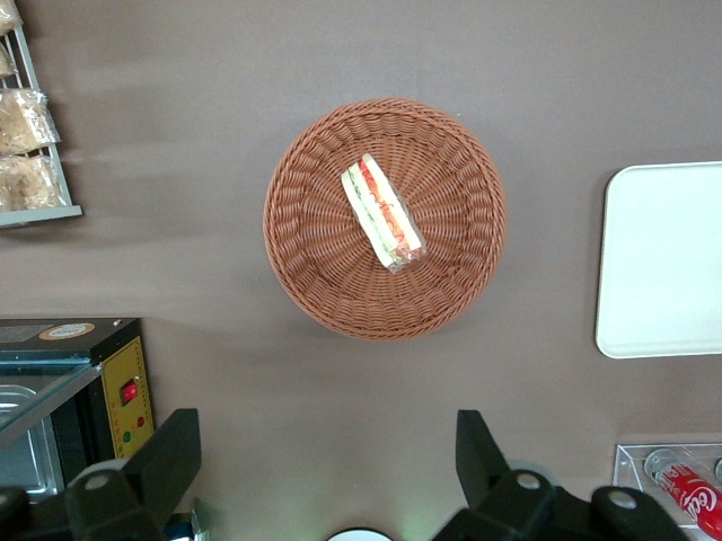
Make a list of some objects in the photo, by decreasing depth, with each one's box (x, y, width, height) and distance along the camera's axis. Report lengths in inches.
white tray: [613, 443, 109, 98]; 26.1 in
white tray: [597, 162, 125, 196]; 23.5 in
brown wicker basket: [264, 98, 243, 242]; 22.9 in
red soda bottle: [644, 449, 78, 92]; 22.7 in
packaged bread: [0, 156, 67, 55]; 21.4 in
packaged bread: [0, 88, 59, 66]; 20.8 in
gray metal rack: [0, 26, 82, 202]; 20.8 in
packaged bread: [342, 153, 86, 121]; 18.6 in
black yellow toaster oven: [0, 318, 155, 182]; 18.5 in

